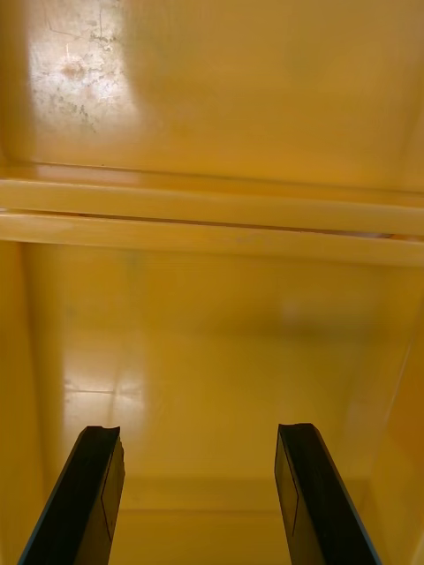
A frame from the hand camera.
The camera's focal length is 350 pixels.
farther from camera (the surface at (46, 139) vs the surface at (193, 300)): the surface at (193, 300)
depth at the surface at (173, 260): 248 millimetres
foreground pick, the surface at (370, 464) vs the surface at (229, 102): the surface at (229, 102)
the surface at (372, 320) distance to camera: 271 millimetres
the surface at (215, 532) camera depth: 325 millimetres
